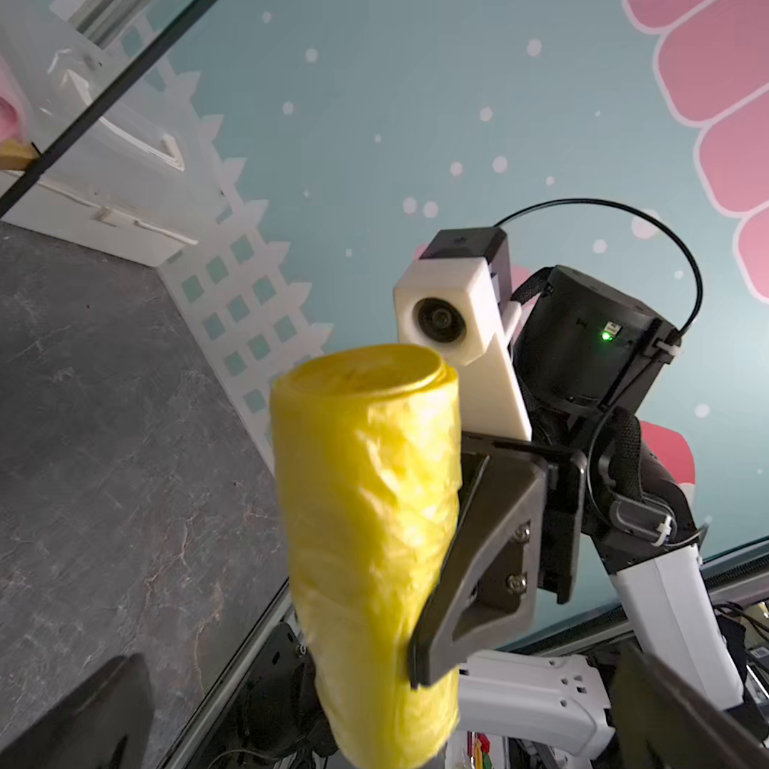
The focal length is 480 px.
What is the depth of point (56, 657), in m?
0.319
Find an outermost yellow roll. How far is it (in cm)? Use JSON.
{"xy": [366, 406], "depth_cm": 11.5}
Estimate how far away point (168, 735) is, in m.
0.361
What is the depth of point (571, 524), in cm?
21.1
